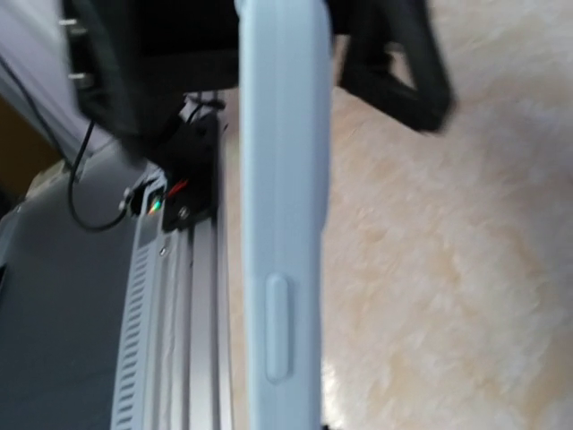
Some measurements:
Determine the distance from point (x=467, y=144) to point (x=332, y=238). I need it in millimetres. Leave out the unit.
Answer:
142
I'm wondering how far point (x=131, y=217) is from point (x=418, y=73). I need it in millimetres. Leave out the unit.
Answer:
485
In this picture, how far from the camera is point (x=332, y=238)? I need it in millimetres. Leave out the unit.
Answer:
386
